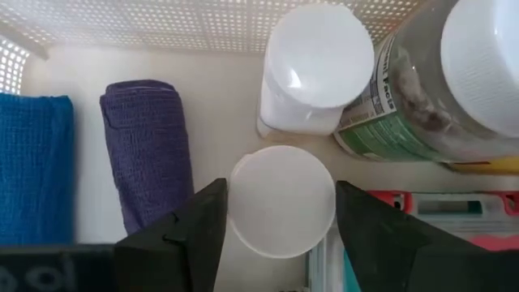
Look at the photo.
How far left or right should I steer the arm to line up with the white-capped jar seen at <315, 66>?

Right by 0.008 meters.

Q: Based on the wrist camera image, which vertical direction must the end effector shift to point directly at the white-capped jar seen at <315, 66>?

Up.

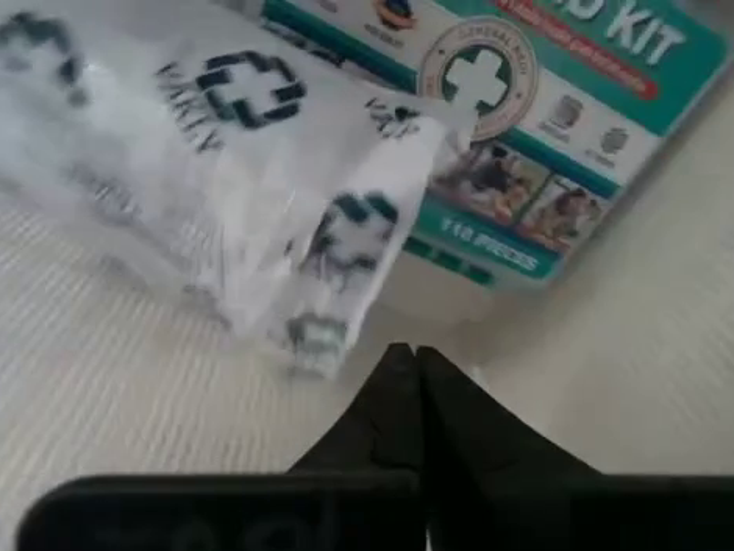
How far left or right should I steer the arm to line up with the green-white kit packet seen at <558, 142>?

Right by 0.051 meters.

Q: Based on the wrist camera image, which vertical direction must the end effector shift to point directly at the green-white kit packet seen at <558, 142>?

Up.

